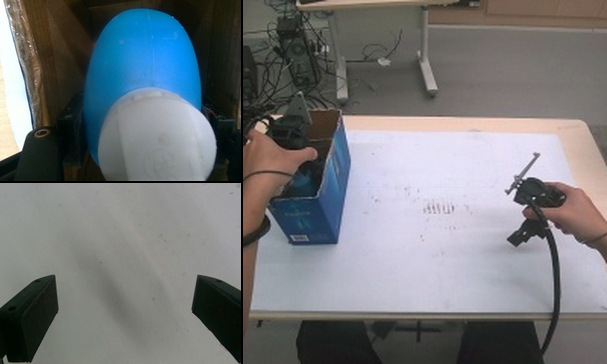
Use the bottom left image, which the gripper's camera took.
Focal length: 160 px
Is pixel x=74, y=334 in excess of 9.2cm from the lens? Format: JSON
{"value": true}
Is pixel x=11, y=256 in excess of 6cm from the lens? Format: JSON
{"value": true}
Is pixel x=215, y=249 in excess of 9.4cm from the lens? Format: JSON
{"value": true}
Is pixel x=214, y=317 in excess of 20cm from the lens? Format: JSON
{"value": false}
